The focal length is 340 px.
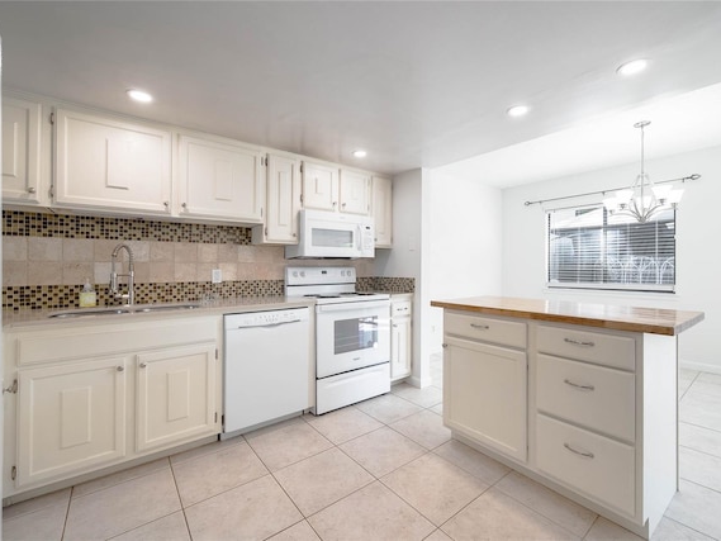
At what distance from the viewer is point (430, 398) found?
9.98 ft

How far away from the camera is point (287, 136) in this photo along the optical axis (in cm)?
262

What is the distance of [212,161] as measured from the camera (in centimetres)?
252

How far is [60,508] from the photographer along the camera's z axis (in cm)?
177

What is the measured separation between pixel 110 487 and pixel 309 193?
232cm

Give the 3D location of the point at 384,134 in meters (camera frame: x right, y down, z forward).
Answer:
(0.19, -1.02, 2.56)

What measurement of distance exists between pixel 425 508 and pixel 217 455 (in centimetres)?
133

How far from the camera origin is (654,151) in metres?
3.43

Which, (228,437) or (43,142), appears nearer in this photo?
(43,142)

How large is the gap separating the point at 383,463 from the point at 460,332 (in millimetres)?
917

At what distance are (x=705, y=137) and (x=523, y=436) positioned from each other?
136 inches

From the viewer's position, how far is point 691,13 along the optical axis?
1265 millimetres

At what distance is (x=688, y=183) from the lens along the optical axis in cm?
345

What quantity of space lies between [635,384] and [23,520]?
2845 mm

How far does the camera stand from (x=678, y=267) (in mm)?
3547

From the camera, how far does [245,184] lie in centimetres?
266

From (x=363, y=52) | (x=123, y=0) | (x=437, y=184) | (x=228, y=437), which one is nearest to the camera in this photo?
(x=123, y=0)

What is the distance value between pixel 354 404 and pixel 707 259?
391cm

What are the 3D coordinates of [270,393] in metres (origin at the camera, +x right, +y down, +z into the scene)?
(-0.64, 0.89, 2.50)

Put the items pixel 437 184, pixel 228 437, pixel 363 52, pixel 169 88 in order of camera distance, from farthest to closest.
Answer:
pixel 437 184
pixel 228 437
pixel 169 88
pixel 363 52

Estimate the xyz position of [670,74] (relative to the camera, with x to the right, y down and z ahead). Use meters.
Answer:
(1.60, -1.01, 1.66)

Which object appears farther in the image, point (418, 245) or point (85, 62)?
point (418, 245)

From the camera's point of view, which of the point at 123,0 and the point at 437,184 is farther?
the point at 437,184
